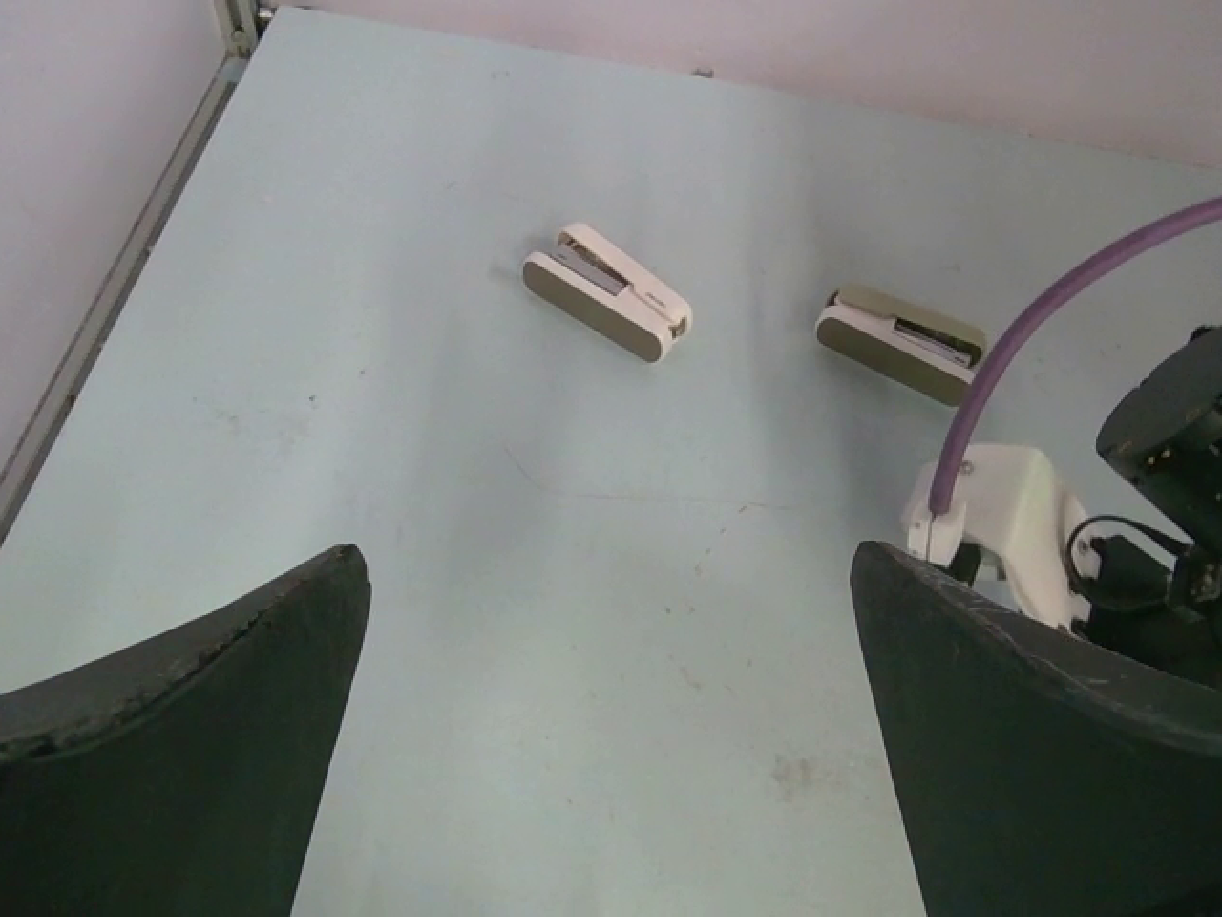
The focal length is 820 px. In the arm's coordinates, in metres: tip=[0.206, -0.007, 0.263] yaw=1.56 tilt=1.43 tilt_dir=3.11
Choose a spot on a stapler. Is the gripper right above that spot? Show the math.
Stapler: pixel (585, 277)
Spot straight below the gripper: (543, 798)
Offset right in the picture ≈ 0.011 m
Offset up in the picture ≈ 0.293 m
Picture right, in the arm's axes = (cos(yaw), sin(yaw)) = (cos(1.56), sin(1.56)) = (0.011, 1.000)
Picture up, in the arm's axes = (-sin(yaw), cos(yaw)) = (-1.000, 0.011)
Move = offset right × picture right + offset up × picture up = 0.011 × (0.011, 1.000) + 0.293 × (-1.000, 0.011) = (-0.293, 0.014) m
New position = tip + move = (0.206, -0.007) + (-0.293, 0.014) = (-0.087, 0.007) m
Length of the move = √((-0.293)² + 0.014²) = 0.293 m
Lined up (within 0.02 m)? 0.293 ≥ 0.02, so no
